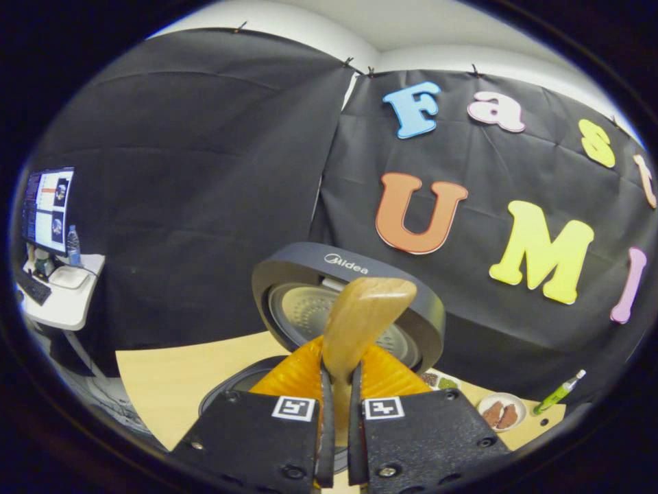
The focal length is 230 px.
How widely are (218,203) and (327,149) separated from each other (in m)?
0.565

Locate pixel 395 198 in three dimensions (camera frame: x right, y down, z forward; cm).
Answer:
(24.7, -20.6, 78.0)

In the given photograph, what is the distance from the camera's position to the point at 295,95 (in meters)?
0.724

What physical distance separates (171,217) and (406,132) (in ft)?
3.544

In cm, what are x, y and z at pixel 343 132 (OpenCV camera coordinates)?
(6.8, -64.6, 95.3)

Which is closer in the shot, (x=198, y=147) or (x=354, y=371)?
(x=354, y=371)

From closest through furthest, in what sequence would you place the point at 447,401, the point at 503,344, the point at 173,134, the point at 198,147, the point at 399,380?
the point at 447,401, the point at 399,380, the point at 503,344, the point at 173,134, the point at 198,147

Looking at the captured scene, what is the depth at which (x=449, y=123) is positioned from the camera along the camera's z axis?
0.663 m

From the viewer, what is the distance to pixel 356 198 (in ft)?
2.895

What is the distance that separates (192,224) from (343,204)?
70.0 cm

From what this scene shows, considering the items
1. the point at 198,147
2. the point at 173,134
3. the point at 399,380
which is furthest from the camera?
the point at 198,147

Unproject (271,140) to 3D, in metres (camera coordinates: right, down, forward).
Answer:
(-0.238, -0.488, 0.778)

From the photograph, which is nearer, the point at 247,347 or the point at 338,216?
the point at 247,347

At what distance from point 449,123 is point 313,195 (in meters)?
0.708

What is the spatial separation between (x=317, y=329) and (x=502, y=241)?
0.684 m

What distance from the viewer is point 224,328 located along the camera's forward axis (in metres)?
1.012

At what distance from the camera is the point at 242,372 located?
0.839 ft

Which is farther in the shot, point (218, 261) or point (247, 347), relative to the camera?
point (218, 261)

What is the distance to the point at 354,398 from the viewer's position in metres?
0.069

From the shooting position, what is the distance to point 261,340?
550 millimetres

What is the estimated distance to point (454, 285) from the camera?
646 mm

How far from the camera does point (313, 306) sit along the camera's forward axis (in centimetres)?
22.6

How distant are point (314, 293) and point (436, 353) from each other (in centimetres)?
13.3
